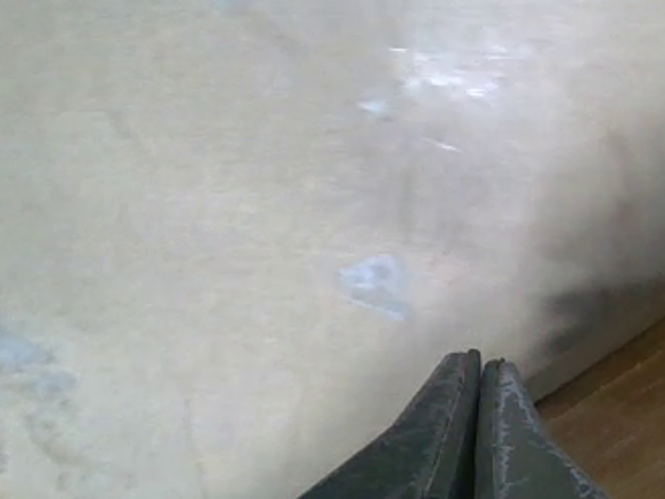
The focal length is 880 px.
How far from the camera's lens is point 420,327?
0.185 metres

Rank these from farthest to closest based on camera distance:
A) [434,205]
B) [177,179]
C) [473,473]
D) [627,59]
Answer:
[177,179] → [434,205] → [627,59] → [473,473]

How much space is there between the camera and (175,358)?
0.222 metres

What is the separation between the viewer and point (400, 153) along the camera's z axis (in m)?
0.160

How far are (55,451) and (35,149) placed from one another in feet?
0.351

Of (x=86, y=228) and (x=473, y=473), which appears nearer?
(x=473, y=473)

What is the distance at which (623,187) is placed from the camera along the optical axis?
145 millimetres

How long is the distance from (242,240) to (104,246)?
0.035 meters

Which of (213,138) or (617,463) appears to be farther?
(213,138)

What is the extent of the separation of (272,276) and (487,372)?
72mm

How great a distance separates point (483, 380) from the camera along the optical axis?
12.8cm

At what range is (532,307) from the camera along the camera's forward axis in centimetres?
16.9

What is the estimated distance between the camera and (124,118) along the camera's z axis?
181 mm

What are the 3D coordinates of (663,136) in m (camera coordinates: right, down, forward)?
(0.054, -0.019, 0.137)

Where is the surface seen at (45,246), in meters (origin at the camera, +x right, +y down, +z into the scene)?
(-0.062, -0.001, 0.214)

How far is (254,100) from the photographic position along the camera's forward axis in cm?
16.6

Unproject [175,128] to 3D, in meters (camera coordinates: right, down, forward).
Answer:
(-0.029, -0.023, 0.178)

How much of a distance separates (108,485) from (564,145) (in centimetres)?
18.2

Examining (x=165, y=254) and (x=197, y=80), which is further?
(x=165, y=254)

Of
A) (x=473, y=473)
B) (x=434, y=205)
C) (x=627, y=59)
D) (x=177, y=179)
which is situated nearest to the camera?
(x=473, y=473)

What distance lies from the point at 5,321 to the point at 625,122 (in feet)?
0.543

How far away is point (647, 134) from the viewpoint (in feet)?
0.451
